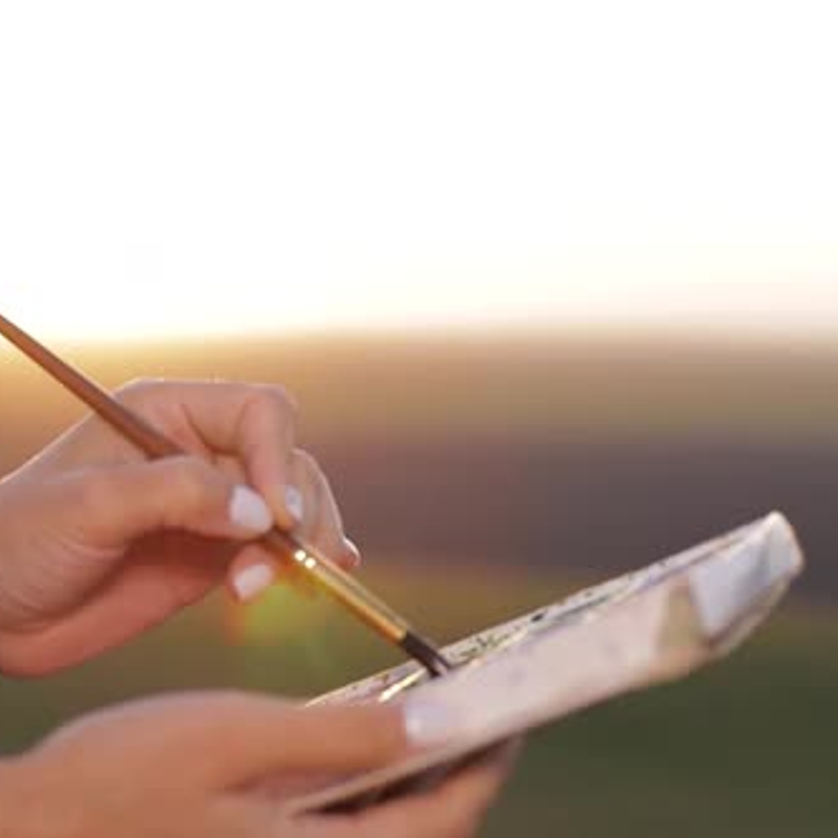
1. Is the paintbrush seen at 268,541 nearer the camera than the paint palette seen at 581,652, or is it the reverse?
the paint palette
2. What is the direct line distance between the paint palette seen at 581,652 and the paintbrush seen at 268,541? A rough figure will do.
around 20 cm
